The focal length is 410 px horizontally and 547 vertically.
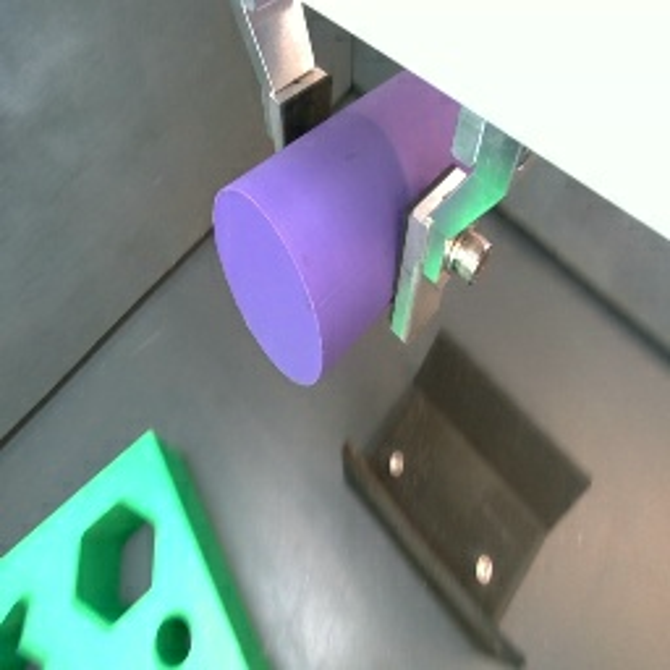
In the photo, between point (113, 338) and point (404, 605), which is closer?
point (404, 605)

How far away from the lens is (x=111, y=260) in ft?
1.113

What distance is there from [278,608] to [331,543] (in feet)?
0.156

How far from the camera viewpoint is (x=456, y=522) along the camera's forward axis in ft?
0.920

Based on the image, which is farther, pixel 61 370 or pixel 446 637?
pixel 61 370

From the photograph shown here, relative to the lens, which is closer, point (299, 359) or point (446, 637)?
point (299, 359)

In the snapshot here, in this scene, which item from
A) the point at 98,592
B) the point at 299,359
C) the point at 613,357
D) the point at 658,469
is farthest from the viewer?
the point at 613,357

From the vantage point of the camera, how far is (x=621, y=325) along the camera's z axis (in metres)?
0.327

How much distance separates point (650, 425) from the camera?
0.301m

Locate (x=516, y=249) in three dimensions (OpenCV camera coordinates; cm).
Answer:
(16.6, -5.8, 35.6)

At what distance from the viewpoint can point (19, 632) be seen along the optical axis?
0.836 feet

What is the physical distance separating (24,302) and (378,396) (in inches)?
11.03

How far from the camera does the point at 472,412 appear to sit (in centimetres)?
29.1

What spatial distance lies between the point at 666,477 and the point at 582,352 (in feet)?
0.274

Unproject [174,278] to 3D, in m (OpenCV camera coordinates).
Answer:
(-0.138, -0.040, 0.368)

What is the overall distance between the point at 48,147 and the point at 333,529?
0.301 metres

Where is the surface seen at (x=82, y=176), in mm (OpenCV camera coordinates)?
(-193, -95, 320)

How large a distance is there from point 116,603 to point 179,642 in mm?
51

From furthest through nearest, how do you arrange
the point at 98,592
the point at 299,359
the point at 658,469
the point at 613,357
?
the point at 613,357
the point at 658,469
the point at 98,592
the point at 299,359

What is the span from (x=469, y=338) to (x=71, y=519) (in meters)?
0.299

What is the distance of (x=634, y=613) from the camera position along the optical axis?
26.2 cm

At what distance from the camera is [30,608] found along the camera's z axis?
24.0 cm

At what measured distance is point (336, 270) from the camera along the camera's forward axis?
0.117 meters
